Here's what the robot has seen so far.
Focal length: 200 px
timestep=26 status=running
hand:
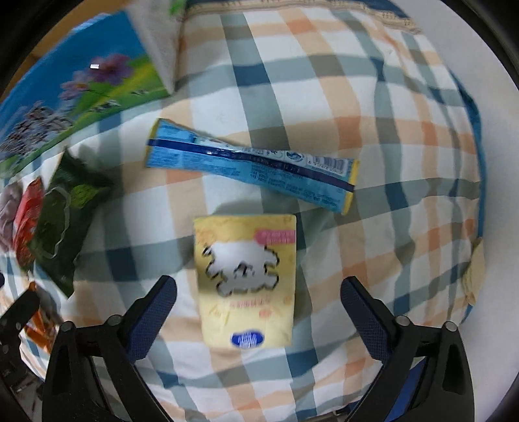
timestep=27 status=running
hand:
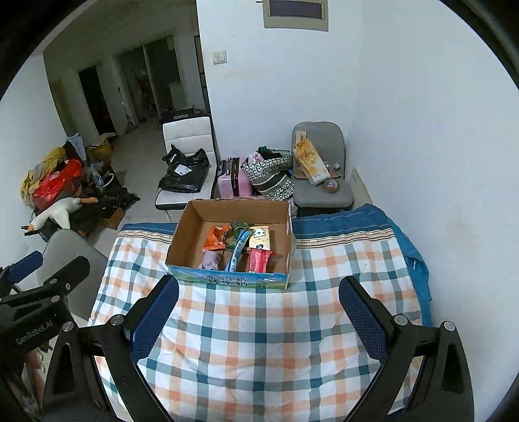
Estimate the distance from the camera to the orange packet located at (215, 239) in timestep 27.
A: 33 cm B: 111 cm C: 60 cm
C
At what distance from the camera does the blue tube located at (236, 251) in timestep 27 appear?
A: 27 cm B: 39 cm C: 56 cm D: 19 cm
C
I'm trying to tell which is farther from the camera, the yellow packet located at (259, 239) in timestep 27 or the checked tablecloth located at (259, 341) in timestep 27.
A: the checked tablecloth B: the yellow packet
B
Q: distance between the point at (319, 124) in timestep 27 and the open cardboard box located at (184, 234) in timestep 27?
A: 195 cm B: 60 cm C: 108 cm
C
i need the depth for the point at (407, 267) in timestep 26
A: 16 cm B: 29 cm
A
